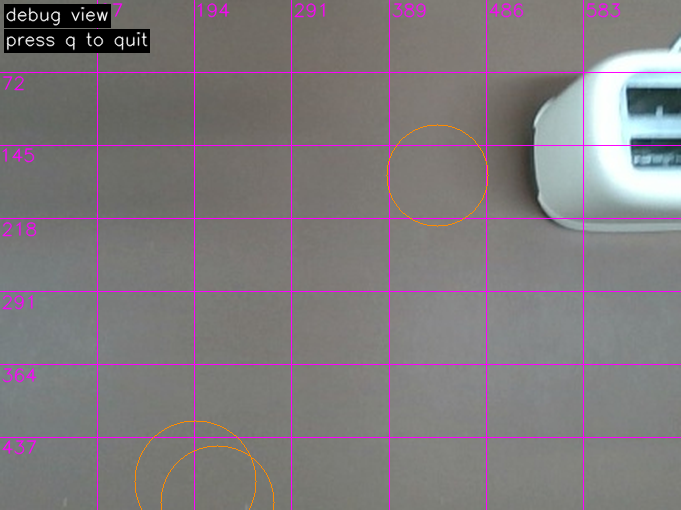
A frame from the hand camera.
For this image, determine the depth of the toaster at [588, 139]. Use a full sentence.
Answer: The toaster at [588, 139] lies at roughly 49.2 cm from the camera.
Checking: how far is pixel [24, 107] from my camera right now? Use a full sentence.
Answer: Looking through the camera, pixel [24, 107] is about 65.0 cm away.
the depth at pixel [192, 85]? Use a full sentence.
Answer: Along the camera's viewing axis, pixel [192, 85] is 64.9 cm out.
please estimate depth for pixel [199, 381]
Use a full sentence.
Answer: The camera is separated from pixel [199, 381] by 63.8 cm.
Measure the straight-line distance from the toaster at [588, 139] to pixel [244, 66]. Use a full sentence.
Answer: The distance from the toaster at [588, 139] to pixel [244, 66] is 34.7 cm.
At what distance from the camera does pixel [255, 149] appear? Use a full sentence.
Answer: The estimated depth of pixel [255, 149] from the camera is 64.5 cm.
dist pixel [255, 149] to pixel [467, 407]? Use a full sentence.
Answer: The actual distance between pixel [255, 149] and pixel [467, 407] is close to 32.7 cm.
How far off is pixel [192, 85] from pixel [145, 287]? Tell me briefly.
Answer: Straight-line distance, pixel [145, 287] to pixel [192, 85]: 20.4 cm.
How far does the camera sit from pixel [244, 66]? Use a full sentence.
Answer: The camera depth at pixel [244, 66] is 64.9 cm.
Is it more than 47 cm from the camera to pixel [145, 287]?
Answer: yes
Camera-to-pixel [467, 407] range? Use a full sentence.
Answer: The picture puts pixel [467, 407] at a depth of 63.3 cm.
